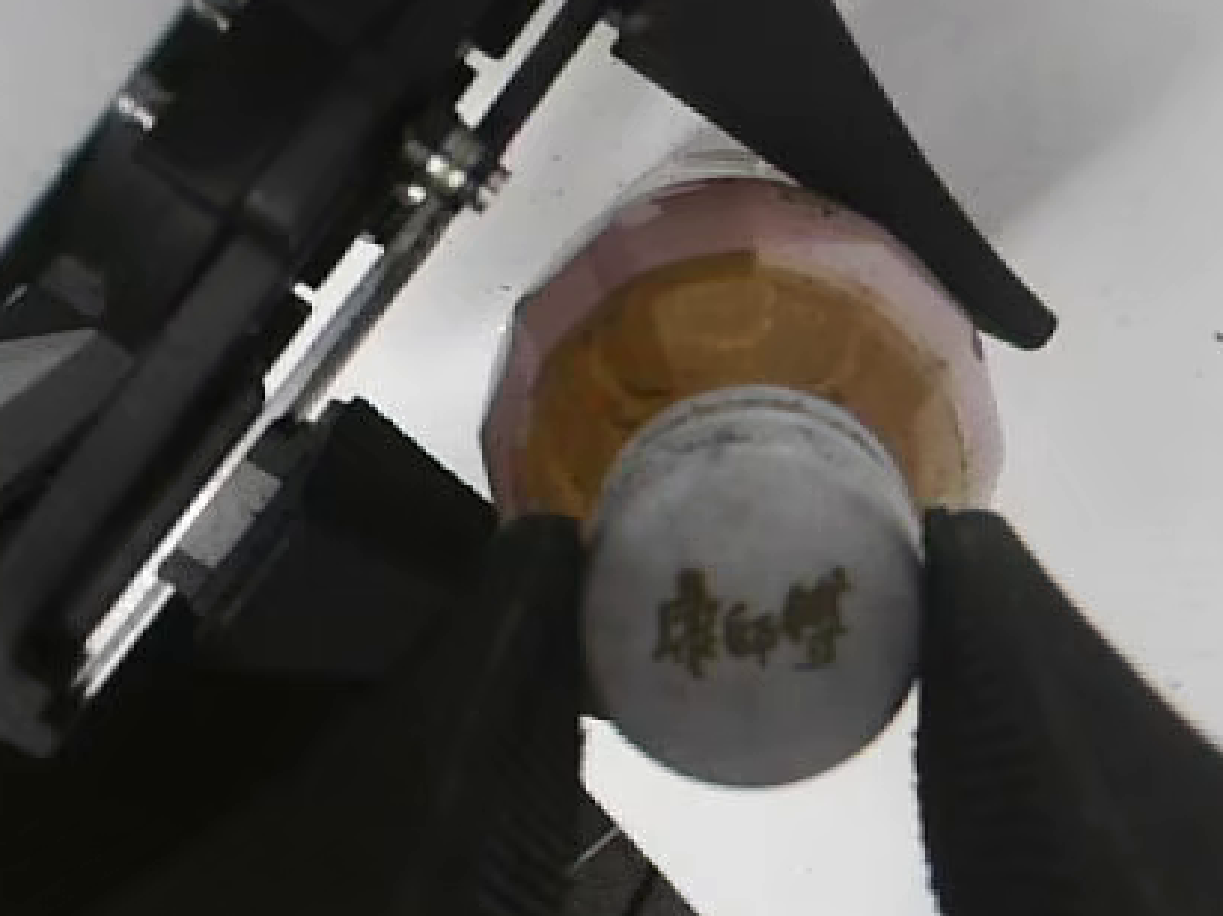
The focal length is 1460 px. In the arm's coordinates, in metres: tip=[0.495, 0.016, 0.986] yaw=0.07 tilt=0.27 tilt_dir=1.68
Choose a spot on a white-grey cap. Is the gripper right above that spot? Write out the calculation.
White-grey cap: pixel (754, 572)
Where the gripper would land: (757, 626)
Offset right in the image ≈ -0.001 m
Offset up in the image ≈ 0.004 m
Image right, in the arm's axes = (cos(yaw), sin(yaw)) = (cos(0.07), sin(0.07)) = (0.998, 0.070)
Image up, in the arm's axes = (-sin(yaw), cos(yaw)) = (-0.070, 0.998)
Move = offset right · image right + offset up · image up = -0.001 · (0.998, 0.070) + 0.004 · (-0.070, 0.998) = (-0.001, 0.004) m
Target = tip + move = (0.495, 0.016) + (-0.001, 0.004) = (0.494, 0.020) m
Length of the move = √((-0.001)² + 0.004²) = 0.004 m
Lined up (within 0.02 m)? 0.004 < 0.02, so yes
